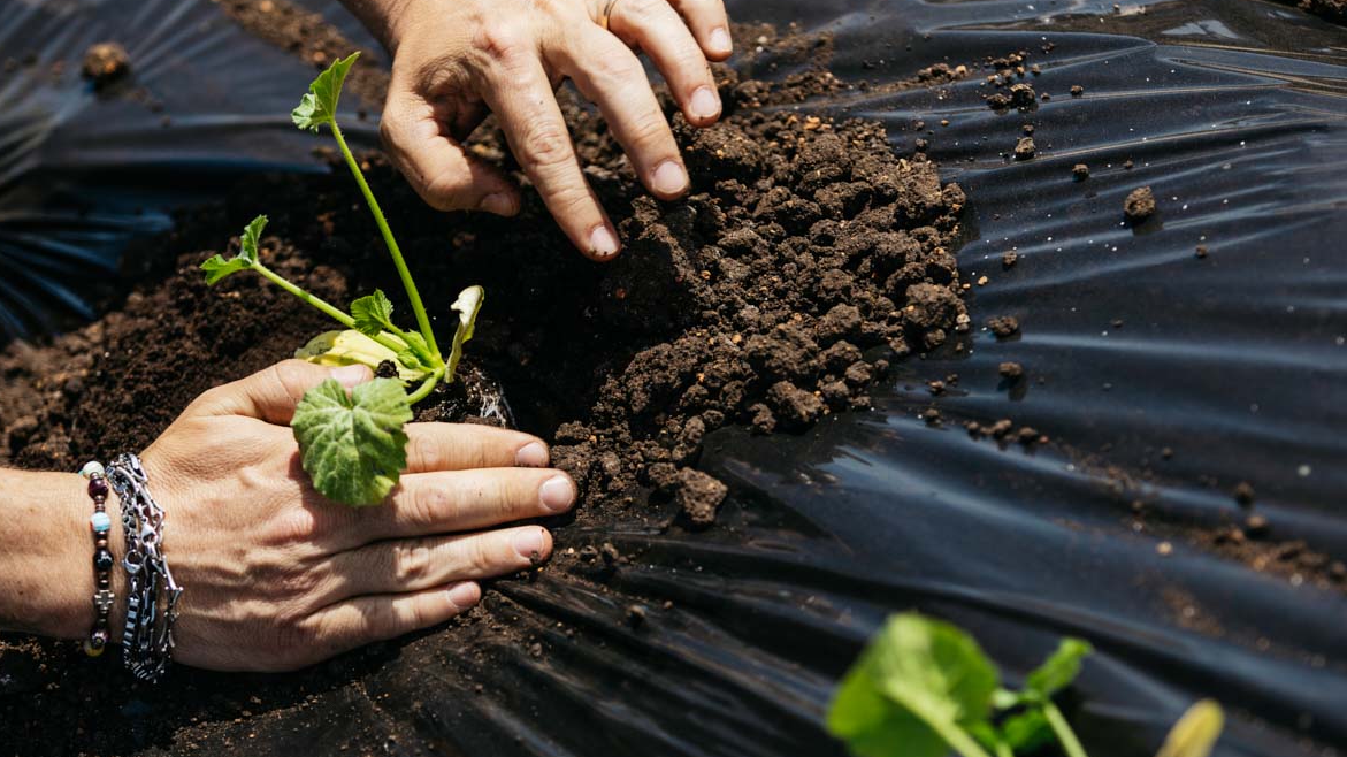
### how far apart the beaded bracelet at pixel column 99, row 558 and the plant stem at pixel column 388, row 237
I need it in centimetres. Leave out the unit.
16.4

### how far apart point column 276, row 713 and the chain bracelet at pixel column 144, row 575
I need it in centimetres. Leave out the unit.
7.1

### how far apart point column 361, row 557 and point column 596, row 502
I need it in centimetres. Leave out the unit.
9.0

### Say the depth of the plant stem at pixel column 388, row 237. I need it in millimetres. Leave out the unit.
579

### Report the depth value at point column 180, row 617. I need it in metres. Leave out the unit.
0.547

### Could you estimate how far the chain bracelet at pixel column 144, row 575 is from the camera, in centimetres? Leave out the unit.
54.2

